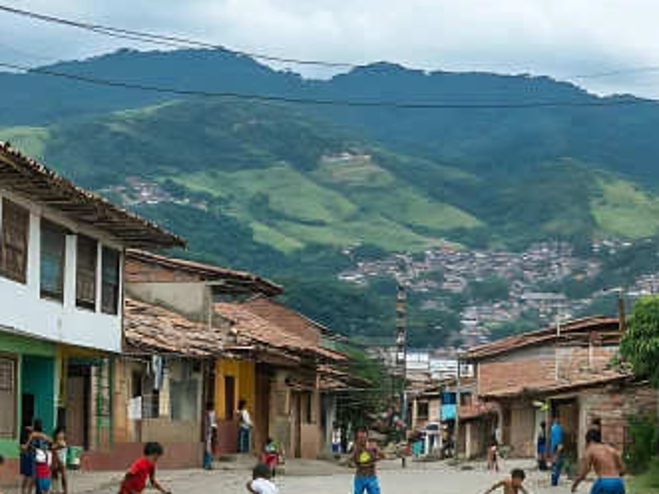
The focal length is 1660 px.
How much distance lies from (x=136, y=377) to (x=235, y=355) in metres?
3.89

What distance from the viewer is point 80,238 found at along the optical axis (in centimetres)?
3474

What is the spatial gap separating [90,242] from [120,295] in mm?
2321

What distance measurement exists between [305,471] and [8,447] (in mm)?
15778

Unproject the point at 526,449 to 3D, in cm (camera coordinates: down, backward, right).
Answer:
(831, -6795, 811)

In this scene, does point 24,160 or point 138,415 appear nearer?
point 24,160

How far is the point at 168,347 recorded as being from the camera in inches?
1527

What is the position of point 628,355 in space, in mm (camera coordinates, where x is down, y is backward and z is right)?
(2458, -37443, 6763)

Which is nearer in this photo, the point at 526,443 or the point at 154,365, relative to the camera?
the point at 154,365

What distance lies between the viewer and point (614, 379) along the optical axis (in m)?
49.6

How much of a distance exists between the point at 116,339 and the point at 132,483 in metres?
19.8

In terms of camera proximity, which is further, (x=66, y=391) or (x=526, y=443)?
(x=526, y=443)

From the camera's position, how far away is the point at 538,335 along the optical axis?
68733 mm

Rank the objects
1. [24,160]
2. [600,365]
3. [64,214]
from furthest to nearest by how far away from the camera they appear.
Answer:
[600,365] > [64,214] > [24,160]

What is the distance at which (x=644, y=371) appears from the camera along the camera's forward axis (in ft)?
123

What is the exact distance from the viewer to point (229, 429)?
46.1 m

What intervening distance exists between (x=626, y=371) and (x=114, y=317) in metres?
18.9

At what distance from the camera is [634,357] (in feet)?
121

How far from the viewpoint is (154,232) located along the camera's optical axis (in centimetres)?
3555

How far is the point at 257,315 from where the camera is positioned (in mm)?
68710

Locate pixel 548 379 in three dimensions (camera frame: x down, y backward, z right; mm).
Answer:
(5409, -67508, 8943)

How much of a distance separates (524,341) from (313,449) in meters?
13.2

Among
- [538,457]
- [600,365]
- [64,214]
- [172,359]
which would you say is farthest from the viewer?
[600,365]
